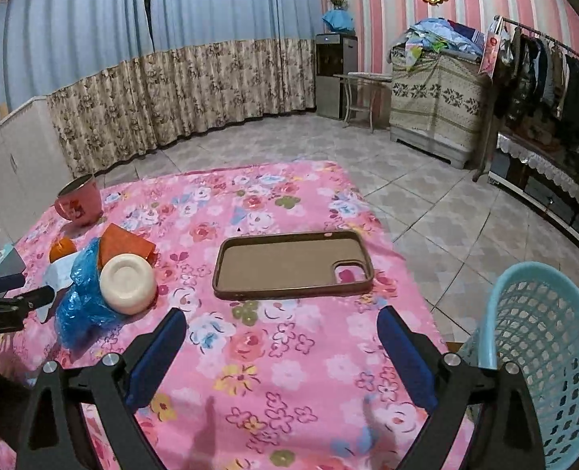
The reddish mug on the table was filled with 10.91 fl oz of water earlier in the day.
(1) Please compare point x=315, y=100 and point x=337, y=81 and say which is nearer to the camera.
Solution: point x=337, y=81
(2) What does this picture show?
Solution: It shows a robot or hand-held gripper's view of household items on a flowery pink tablecloth in a tiled room.
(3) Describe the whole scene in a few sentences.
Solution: A table covered with a pink floral cloth holds a brown phone case, a reddish mug, a crumpled blue plastic bag and a few other small items. Behind it is a tiled room with curtains, a rack of hanging clothes and a pile covered by a patterned cloth. A light blue plastic basket stands on the right, and dark gripper fingers show at the bottom.
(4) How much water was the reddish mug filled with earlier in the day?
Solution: It was filled with 10.91 fl oz of water.
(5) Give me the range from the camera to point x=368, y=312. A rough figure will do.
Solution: 0.2 metres
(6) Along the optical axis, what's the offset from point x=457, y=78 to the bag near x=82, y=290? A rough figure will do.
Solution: -1.0 metres
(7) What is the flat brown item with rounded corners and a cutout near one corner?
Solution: A phone case
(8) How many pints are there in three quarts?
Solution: There are six pints in three quarts.
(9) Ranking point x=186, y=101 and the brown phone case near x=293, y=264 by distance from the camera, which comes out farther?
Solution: point x=186, y=101
